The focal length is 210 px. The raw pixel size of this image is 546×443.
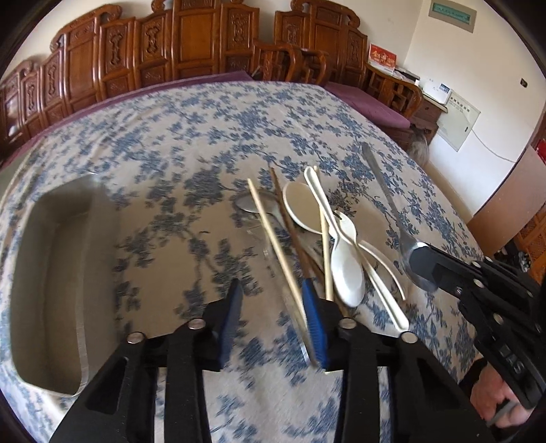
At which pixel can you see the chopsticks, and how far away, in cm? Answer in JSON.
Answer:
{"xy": [273, 238], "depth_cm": 18.2}

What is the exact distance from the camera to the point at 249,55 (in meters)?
0.87

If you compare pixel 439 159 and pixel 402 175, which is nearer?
pixel 402 175

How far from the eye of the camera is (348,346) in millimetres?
65

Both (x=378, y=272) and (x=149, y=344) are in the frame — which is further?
(x=378, y=272)

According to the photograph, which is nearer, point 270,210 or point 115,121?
point 270,210

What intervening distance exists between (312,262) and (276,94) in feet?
1.53

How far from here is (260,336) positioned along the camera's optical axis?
0.15m

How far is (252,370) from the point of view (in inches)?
5.25

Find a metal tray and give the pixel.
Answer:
[85,269]

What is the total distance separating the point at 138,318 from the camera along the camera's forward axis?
5.50 inches

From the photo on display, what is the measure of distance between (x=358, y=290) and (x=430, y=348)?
0.12 metres

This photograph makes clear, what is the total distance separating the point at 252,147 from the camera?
11.50 inches

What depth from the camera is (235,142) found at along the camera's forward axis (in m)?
0.29

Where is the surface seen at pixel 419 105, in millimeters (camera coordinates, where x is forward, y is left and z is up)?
(819, -840, 724)

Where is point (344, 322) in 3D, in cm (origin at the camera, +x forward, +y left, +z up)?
(7.7, -2.9, -3.7)

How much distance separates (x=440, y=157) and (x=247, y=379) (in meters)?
1.92

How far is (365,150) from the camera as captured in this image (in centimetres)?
34.4

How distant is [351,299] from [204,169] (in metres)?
0.23
